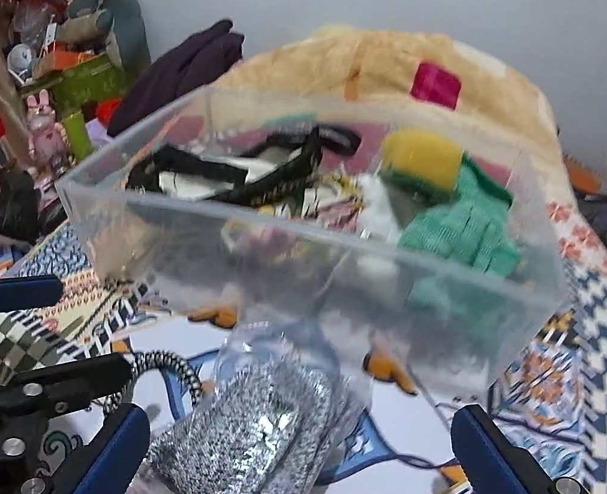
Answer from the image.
Input: Let me know the depth of the dark garment at pixel (184,71). Roughly is fine. Say it as you would aloud.
Output: Seven hundred fifty-eight millimetres
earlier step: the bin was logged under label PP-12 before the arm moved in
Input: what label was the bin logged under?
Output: PP-12
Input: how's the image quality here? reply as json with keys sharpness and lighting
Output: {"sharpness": "somewhat soft and blurry", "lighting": "fairly even indoor light"}
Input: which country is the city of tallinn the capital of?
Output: estonia
Input: the spot at pixel (554,111) or the green cloth at pixel (465,234) nearer to camera
Output: The green cloth at pixel (465,234)
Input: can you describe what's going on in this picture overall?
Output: a clear plastic bin holding a jumble of fabric items sits on a patterned cloth, with a shiny silver packet and a striped ring in front of it. dark gripper parts show at the lower edges. behind the bin there's a yellowish blanket, a dark purple bundle and a cluttered pile of toys and other things.
